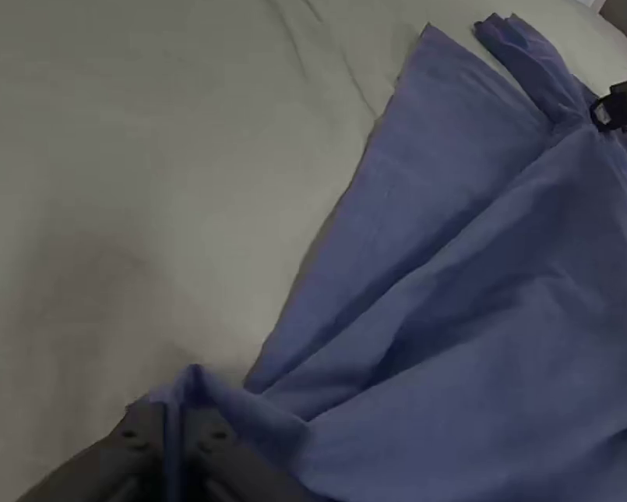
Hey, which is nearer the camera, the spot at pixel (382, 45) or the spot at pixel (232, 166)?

spot at pixel (232, 166)

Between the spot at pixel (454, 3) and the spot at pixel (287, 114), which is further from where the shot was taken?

spot at pixel (454, 3)

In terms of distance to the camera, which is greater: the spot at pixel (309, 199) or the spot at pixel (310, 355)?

spot at pixel (309, 199)

